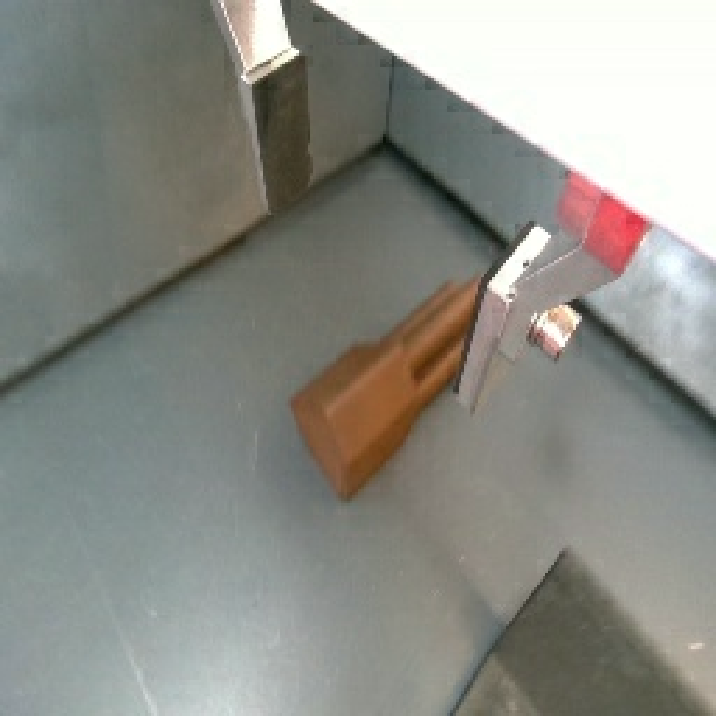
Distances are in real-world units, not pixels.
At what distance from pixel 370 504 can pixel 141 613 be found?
0.097m

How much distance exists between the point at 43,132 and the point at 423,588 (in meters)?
0.233

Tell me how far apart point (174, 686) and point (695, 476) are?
24.1 cm

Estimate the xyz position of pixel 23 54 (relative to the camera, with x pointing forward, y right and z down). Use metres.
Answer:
(0.199, -0.150, -0.105)

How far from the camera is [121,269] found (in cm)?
22.6

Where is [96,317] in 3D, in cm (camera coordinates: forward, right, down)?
(22.1, -12.9, -1.6)

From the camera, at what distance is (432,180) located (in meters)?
0.304

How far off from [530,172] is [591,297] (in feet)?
0.220

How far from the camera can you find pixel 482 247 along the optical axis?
275 mm

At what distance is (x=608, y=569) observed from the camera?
0.186 m

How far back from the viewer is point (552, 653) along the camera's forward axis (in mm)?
151

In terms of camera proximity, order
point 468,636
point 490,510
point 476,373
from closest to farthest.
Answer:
point 476,373 < point 468,636 < point 490,510

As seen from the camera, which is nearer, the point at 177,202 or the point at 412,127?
the point at 177,202

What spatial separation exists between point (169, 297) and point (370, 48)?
184mm

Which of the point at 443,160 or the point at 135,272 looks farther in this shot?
the point at 443,160

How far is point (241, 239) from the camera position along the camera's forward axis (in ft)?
0.876

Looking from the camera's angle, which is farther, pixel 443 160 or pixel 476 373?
pixel 443 160

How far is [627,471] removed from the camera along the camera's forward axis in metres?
0.208

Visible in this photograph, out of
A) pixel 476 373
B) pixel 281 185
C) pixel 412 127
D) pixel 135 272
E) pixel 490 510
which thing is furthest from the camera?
pixel 412 127

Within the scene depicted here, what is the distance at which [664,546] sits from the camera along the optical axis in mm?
192

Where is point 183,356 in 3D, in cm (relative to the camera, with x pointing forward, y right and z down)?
(22.4, -8.6, -0.1)

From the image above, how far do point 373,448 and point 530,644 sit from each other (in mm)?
78

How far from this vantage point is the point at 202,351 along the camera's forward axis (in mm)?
227
